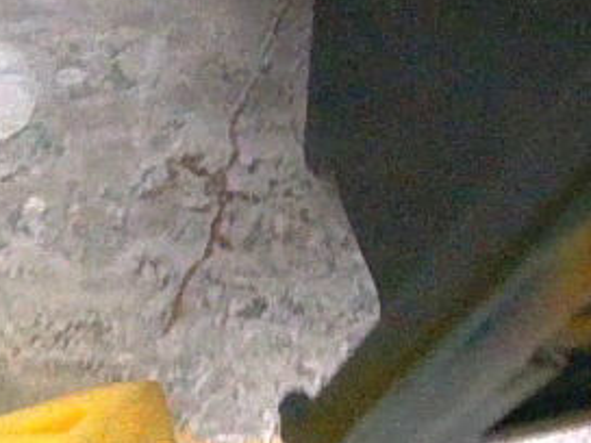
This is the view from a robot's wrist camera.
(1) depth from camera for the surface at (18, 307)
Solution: That's 99 millimeters.
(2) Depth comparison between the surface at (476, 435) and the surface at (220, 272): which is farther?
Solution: My answer is the surface at (220, 272).
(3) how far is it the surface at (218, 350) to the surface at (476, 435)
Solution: That's roughly 37 millimeters.
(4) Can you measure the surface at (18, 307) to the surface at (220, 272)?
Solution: About 22 millimeters apart.
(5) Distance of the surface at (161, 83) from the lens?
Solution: Somewhere near 101 millimeters.
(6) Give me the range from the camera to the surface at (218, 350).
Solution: It's roughly 108 millimeters from the lens.
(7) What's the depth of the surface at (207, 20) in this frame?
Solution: 102 millimeters.
